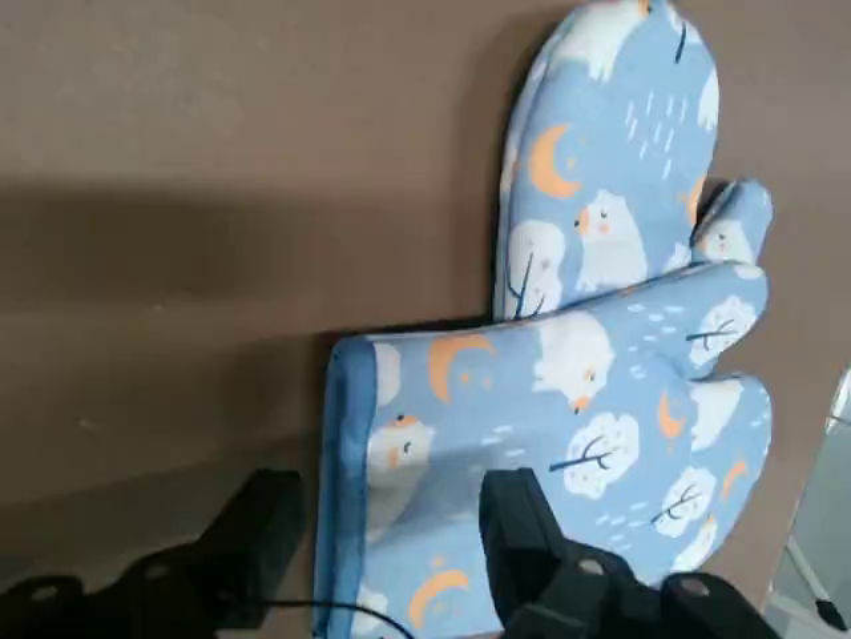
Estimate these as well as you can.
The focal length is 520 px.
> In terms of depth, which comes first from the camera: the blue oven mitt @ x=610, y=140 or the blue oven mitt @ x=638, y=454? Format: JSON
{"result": "blue oven mitt @ x=610, y=140"}
